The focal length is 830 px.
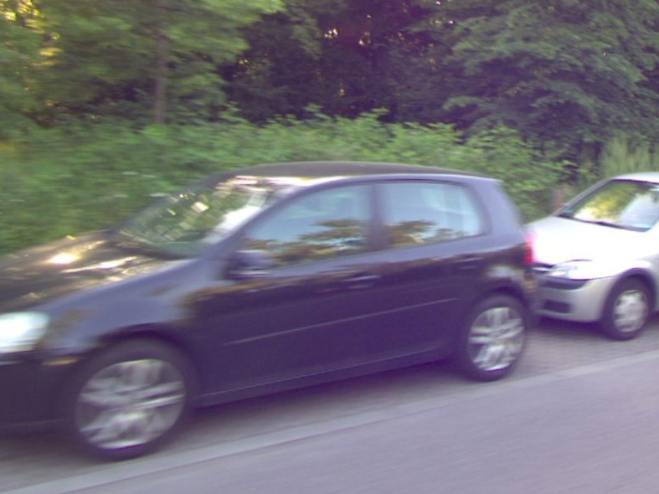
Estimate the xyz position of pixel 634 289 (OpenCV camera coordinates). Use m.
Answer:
(2.71, 0.38, 7.16)

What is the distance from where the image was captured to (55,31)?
11.6 meters

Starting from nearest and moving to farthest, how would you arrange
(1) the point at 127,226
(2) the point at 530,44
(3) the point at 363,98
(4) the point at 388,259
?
1. (4) the point at 388,259
2. (1) the point at 127,226
3. (2) the point at 530,44
4. (3) the point at 363,98

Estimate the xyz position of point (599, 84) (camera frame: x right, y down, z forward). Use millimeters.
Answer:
(5430, -3127, 15994)

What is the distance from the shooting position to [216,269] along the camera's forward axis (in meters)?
4.88

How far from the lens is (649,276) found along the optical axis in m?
7.39

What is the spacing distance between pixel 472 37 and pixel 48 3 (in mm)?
8013

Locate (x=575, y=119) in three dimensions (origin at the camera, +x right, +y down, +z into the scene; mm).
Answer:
(4756, -2351, 15505)

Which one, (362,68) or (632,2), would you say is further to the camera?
(362,68)

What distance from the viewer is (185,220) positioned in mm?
5383

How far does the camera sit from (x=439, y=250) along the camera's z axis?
5.62 m

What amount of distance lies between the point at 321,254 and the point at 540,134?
11.6 metres

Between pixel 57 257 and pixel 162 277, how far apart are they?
0.81 meters

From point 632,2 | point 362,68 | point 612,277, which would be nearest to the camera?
point 612,277

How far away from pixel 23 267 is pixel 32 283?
0.21 metres

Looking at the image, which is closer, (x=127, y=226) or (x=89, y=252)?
(x=89, y=252)

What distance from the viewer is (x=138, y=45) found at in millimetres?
13309

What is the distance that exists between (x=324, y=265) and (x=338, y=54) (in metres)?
18.2

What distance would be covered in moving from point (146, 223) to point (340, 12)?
56.8 feet

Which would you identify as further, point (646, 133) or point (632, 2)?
point (632, 2)

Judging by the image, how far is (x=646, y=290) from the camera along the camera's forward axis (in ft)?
23.7

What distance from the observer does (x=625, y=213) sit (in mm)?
8980

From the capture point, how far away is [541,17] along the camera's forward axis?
15529 millimetres
